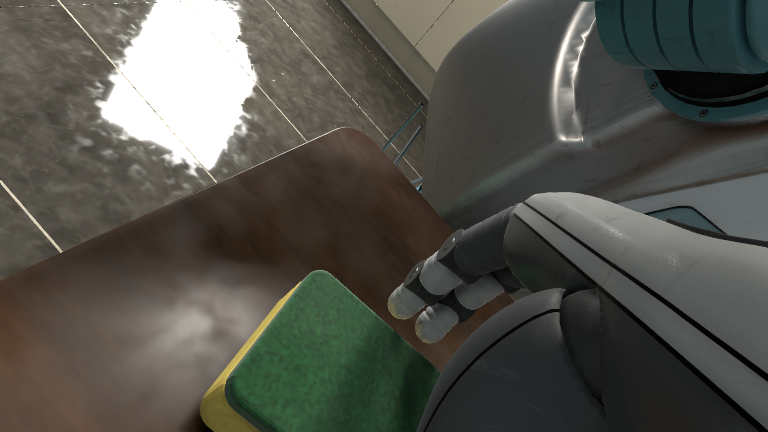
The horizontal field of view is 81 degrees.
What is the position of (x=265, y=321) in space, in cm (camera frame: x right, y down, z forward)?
(-4.8, 4.2, 18.1)

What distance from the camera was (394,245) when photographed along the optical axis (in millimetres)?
273

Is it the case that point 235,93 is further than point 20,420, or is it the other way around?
point 235,93

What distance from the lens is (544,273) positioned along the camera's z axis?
102 mm

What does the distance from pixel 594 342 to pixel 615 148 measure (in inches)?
12.67

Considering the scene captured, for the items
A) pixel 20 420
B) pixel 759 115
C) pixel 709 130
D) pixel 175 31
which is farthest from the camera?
pixel 175 31

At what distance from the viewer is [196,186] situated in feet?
3.779

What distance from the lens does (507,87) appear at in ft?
1.409

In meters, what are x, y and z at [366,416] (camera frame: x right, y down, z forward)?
(-0.006, 0.072, 0.163)

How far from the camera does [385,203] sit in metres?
0.290

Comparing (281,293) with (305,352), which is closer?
(305,352)

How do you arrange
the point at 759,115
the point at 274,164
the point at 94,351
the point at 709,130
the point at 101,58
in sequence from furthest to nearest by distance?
1. the point at 101,58
2. the point at 709,130
3. the point at 759,115
4. the point at 274,164
5. the point at 94,351

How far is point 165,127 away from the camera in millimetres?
1192

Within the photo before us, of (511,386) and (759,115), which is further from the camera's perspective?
(759,115)

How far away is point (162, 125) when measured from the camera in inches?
46.82

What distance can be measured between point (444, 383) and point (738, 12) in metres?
0.240

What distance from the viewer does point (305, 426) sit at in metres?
0.147

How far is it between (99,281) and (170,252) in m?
0.028

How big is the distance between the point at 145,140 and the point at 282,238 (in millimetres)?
1081

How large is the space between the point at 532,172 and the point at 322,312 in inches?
10.88

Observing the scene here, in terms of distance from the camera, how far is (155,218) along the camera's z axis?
0.189m

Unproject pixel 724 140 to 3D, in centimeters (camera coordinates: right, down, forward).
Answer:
(24.2, -5.4, 32.0)

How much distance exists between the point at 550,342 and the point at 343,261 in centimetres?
17.1
